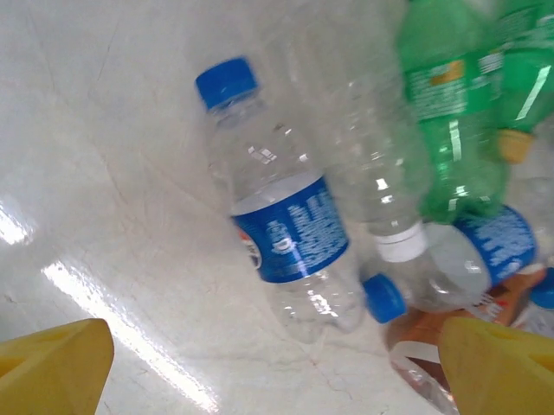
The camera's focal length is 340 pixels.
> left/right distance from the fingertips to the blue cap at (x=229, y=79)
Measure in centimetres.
2.1 to the left
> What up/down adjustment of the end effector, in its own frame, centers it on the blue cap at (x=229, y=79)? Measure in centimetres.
5.6 up
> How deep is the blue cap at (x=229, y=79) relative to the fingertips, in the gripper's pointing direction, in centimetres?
10.6
